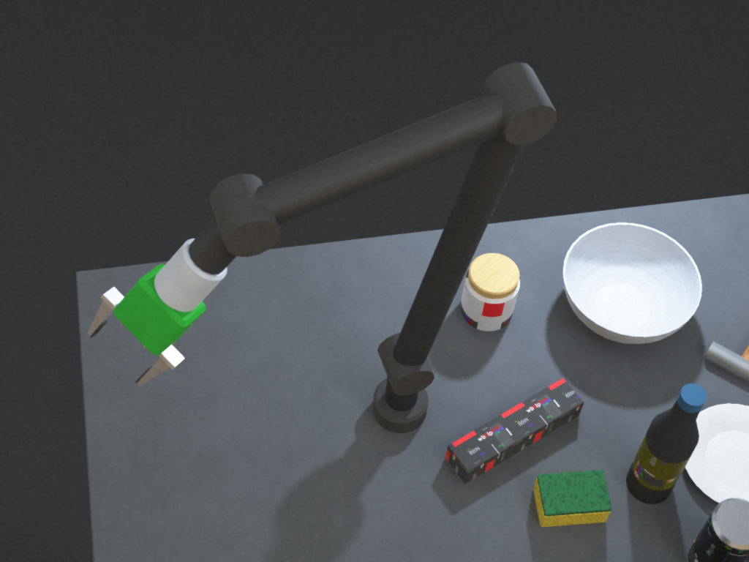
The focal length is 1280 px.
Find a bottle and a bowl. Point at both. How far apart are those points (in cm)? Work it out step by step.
Bottle: at (666, 448), depth ≈ 153.9 cm
Bowl: at (631, 282), depth ≈ 184.7 cm
Gap across the image ≈ 19.9 cm
Depth gap = 184.7 - 153.9 = 30.8 cm
Straight-line distance = √(gap across the image² + depth gap²) = √(19.9² + 30.8²) = 36.7 cm
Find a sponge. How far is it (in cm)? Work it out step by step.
Position in the image: (572, 498)
Edges: (535, 501), (608, 495)
Size in the image = √((608 - 535)² + (501 - 495)²) = 73 px
Actual size ≈ 9.2 cm
Distance = focal length · actual size / size in the image = 1280 · 9.2 / 73 = 161.3 cm
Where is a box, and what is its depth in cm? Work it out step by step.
Position in the image: (513, 430)
Edges: (452, 467), (576, 393)
Size in the image = √((576 - 452)² + (467 - 393)²) = 144 px
Actual size ≈ 19.6 cm
Distance = focal length · actual size / size in the image = 1280 · 19.6 / 144 = 174.2 cm
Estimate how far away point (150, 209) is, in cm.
299.4
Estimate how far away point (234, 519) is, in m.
1.61
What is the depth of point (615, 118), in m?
3.23
